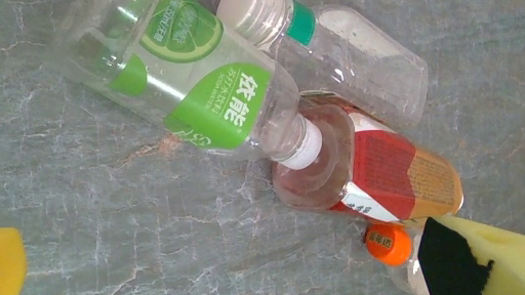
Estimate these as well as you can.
Question: In a horizontally flipped copy of this image, which side of the green bottle at column 169, row 78 would the orange cap at column 386, row 244 be on, left or right?
A. left
B. right
Answer: A

Question: If this photo were printed on thin paper and held up to a light, would the red bottle at column 375, row 175 look to the left or right of the green bottle at column 169, row 78 when seen from the front?
A. left
B. right
Answer: B

Question: If the hand sits mid-frame, which side of it, left or right, has more room to spare because of the red bottle at column 375, row 175?
A. right
B. left
Answer: B

Question: Reading the photo row by row from the bottom, which of the red bottle at column 375, row 175 or the green bottle at column 169, row 78 would you reach first?
A. the red bottle
B. the green bottle
Answer: A

